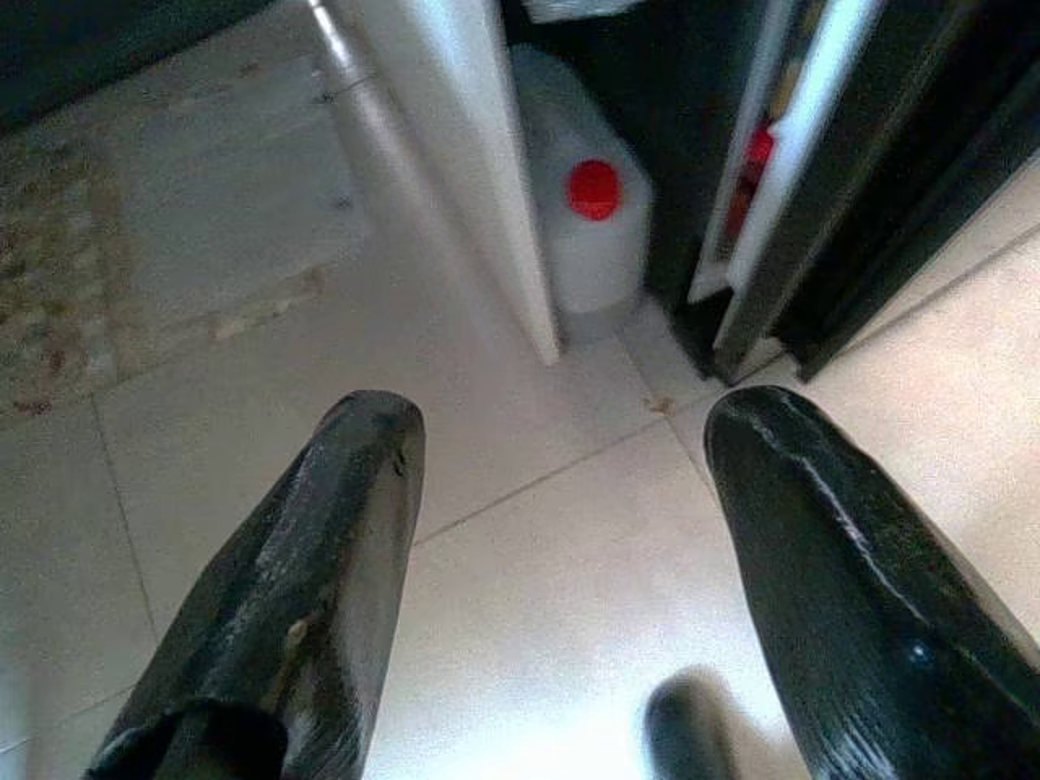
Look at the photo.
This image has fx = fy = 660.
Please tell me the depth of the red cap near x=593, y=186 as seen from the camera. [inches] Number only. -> 19.0
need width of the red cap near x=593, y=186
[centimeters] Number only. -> 4.1
